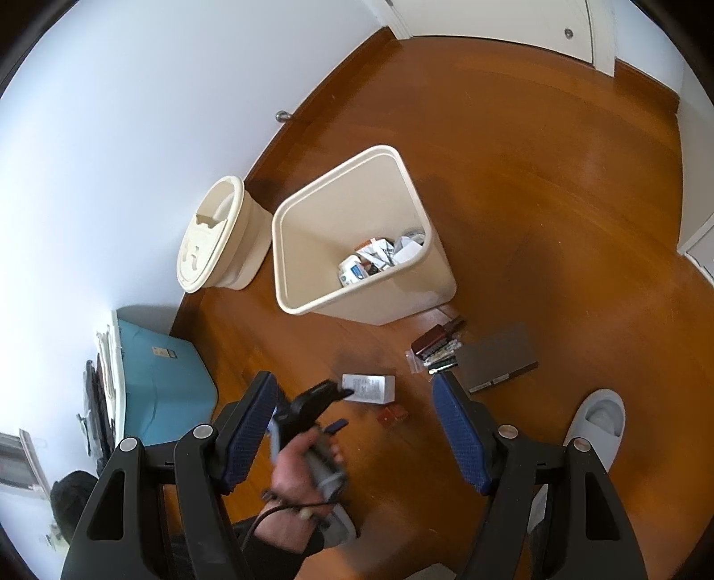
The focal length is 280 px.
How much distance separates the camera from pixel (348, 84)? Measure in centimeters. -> Its depth is about 84.8 centimeters.
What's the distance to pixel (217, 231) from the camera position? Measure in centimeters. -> I'd say 66.7 centimeters.
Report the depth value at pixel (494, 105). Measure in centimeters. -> Estimated at 52.7 centimeters.
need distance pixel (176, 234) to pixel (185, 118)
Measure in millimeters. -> That's roughly 416 millimeters.
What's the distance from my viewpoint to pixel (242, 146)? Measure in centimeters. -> 80.1 centimeters or so.
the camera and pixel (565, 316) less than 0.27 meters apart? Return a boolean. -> false
